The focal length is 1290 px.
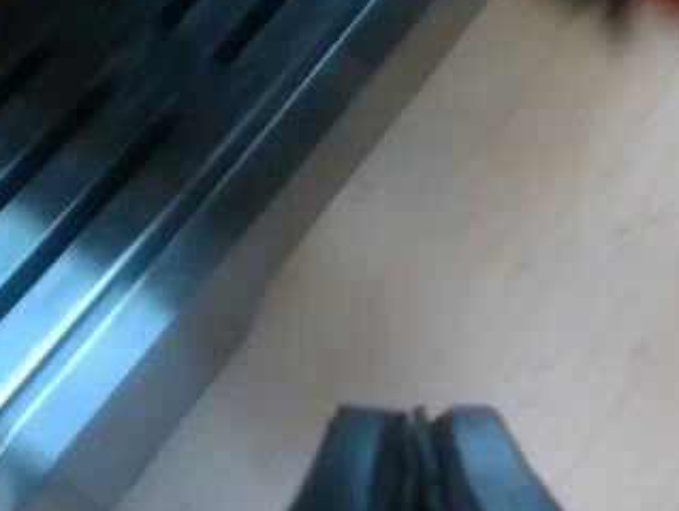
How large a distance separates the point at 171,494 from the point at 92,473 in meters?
0.04

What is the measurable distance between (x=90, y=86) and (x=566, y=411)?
0.463 feet

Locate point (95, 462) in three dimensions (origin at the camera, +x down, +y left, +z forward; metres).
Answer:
(0.042, 0.050, 0.269)

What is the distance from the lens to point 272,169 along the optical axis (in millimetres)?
282

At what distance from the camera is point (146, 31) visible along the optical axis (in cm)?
28.6

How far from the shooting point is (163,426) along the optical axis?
293 mm

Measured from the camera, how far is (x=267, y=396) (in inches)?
12.50

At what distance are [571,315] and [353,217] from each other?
0.203 feet

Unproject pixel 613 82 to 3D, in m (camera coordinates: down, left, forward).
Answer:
(-0.048, -0.077, 0.359)

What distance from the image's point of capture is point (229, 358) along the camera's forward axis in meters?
0.31

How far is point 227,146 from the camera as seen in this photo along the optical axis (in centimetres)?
27.9

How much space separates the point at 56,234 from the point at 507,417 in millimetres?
122

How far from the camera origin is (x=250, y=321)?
0.31 metres

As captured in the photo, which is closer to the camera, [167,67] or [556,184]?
[167,67]

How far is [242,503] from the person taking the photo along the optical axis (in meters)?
0.31

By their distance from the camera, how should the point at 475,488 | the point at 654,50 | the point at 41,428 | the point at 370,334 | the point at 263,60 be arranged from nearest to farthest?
the point at 475,488 → the point at 41,428 → the point at 263,60 → the point at 370,334 → the point at 654,50

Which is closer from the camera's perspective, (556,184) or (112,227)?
(112,227)
